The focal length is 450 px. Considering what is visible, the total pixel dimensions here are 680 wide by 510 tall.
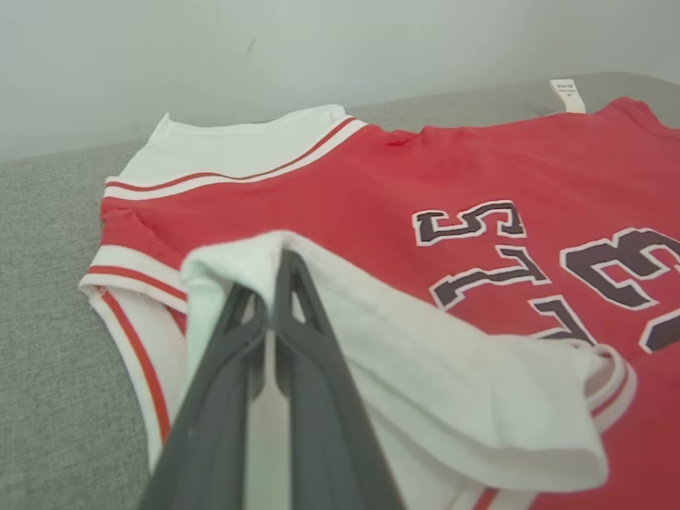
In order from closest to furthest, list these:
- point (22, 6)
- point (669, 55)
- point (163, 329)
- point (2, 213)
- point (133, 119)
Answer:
point (163, 329) < point (2, 213) < point (22, 6) < point (133, 119) < point (669, 55)

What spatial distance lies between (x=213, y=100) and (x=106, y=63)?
0.108 m

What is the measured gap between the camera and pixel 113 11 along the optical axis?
0.338 metres

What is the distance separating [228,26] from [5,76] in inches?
7.78

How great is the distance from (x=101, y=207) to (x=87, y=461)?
0.129m

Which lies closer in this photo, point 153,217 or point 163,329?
point 163,329

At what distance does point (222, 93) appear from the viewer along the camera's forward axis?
43.4 centimetres

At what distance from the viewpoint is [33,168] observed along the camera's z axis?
0.783ft

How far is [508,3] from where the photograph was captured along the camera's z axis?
56.2 cm

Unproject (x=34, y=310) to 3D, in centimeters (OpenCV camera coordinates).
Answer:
(-12.0, 2.2, 15.8)

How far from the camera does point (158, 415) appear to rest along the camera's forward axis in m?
0.140

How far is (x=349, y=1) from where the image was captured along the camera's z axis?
44.9 cm

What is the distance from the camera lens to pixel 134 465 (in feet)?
0.418

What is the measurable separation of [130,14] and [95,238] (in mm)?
254

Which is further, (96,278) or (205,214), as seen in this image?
(205,214)

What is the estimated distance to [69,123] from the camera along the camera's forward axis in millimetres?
370

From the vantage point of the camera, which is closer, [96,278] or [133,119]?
[96,278]

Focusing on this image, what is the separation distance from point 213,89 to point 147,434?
37.2 cm

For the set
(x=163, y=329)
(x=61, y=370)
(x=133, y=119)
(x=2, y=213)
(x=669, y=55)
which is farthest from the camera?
(x=669, y=55)

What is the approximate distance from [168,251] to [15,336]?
7.0 centimetres

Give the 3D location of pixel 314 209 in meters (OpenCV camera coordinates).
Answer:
(-0.014, -0.024, 0.239)

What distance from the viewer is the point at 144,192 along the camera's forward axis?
0.730 ft

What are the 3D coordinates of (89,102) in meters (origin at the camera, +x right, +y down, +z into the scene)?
(-0.224, -0.138, 0.369)
